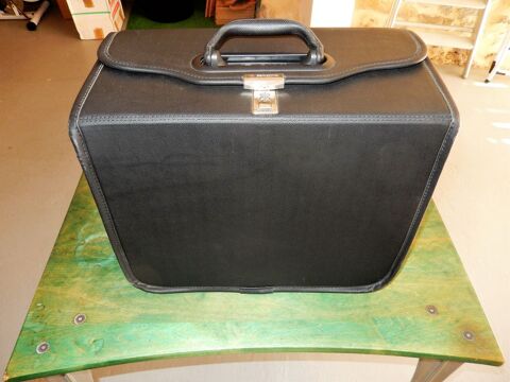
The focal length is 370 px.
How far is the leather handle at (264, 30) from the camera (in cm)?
49.1
